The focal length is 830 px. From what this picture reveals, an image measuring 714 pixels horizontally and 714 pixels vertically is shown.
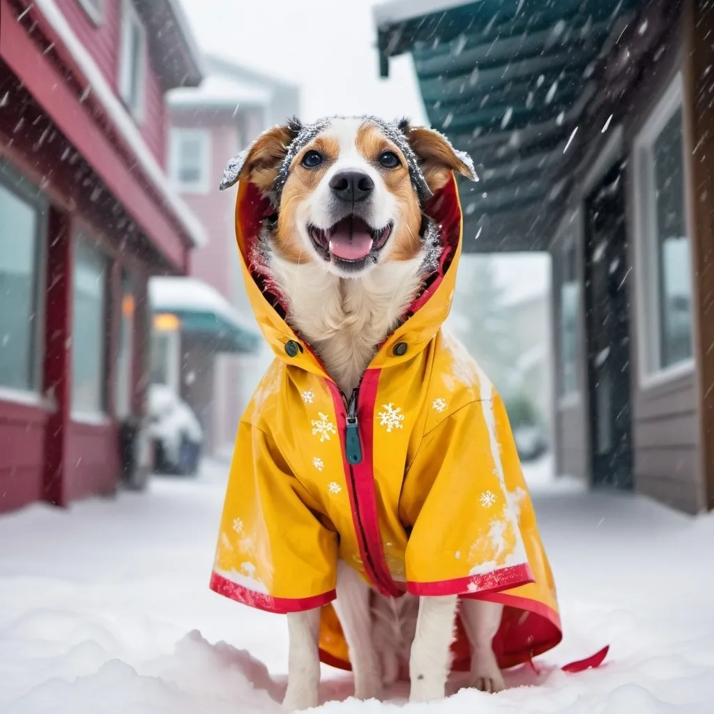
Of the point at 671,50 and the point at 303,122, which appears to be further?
the point at 671,50

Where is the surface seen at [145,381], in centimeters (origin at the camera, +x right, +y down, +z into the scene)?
(-258, 30, 1012)

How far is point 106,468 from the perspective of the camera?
27.0ft

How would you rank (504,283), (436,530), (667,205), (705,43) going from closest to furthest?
(436,530) < (705,43) < (667,205) < (504,283)

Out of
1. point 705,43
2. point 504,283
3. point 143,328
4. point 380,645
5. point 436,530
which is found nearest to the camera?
point 436,530

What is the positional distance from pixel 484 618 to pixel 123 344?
7838 mm

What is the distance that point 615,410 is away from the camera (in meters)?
8.12

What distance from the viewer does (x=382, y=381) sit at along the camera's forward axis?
7.12 feet

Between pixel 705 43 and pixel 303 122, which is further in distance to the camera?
pixel 705 43

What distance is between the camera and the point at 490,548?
6.86 ft

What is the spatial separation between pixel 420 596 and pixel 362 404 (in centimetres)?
53

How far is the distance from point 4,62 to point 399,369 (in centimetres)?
323

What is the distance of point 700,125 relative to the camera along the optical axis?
16.0 ft

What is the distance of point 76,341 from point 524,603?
6147 millimetres

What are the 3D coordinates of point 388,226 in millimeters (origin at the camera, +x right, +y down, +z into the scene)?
(91, -372, 2371)

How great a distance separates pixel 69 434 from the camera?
6855mm

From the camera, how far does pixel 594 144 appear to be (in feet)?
24.9

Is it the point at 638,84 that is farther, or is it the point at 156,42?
the point at 156,42

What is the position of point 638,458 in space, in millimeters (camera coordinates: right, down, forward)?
(2313, 834, 6816)

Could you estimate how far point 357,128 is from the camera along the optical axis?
8.34 feet

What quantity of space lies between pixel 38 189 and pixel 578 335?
560 centimetres

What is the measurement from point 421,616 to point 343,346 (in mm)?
758

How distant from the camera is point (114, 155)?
21.5 feet
